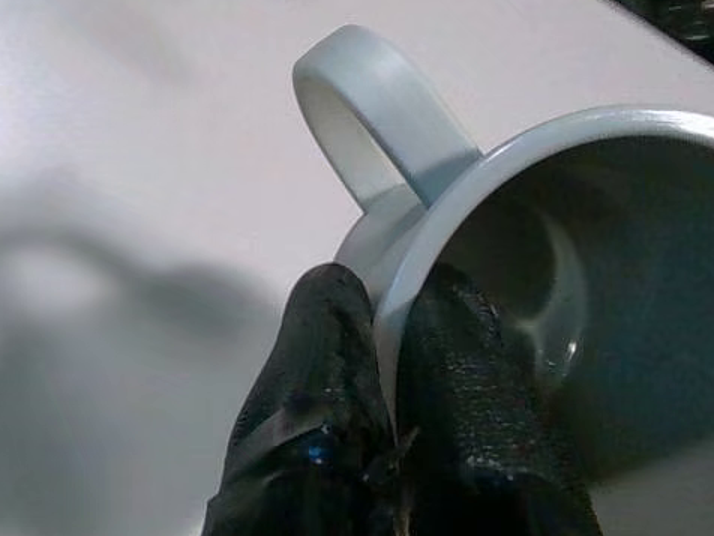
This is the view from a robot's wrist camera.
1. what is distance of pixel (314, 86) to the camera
4.0 inches from the camera.
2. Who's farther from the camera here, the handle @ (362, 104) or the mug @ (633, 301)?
The mug, I'd say.
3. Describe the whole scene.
Two black gripper fingers pinch the rim of a pale blue-grey mug, with one finger inside it and one outside. The mug's handle points toward the top of the picture, and its open interior faces the camera. Behind it is a plain light surface with soft shadows on the left and a dark area in the top right corner.
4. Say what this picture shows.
A gripper with two black fingers is holding a pale mug by its rim above a light-colored surface.
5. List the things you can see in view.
A pale mug, two black gripper fingers, a light surface with shadows on it, and part of something dark in the top right corner.
